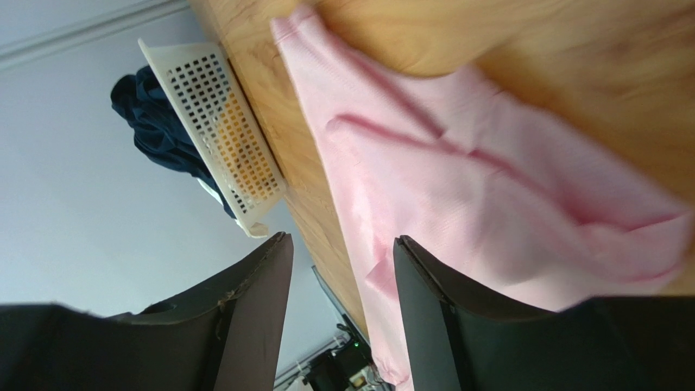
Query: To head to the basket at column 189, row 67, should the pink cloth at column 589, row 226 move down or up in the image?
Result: up
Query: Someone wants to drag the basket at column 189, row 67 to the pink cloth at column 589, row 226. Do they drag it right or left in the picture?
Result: right
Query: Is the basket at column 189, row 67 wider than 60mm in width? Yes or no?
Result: yes
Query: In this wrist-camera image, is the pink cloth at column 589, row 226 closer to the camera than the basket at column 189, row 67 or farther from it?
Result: closer
